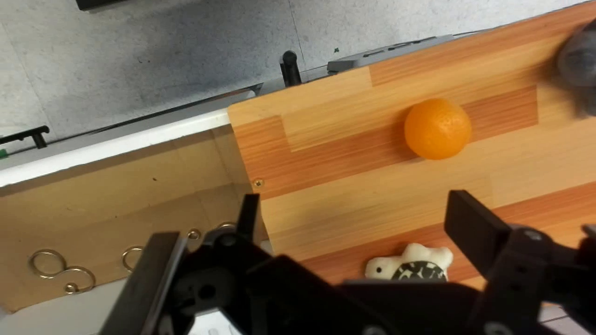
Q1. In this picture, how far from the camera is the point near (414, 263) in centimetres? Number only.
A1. 26.9

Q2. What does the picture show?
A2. A dark gripper is above a wooden surface holding a round orange object and a white figure with a patterned dark front, beside an open drawer with metal rings in it.

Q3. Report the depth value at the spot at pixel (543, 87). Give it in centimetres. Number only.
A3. 26.0

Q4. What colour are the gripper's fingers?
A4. Black

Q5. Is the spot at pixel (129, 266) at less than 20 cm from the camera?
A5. no

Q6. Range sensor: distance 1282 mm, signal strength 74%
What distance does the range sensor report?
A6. 1282 mm

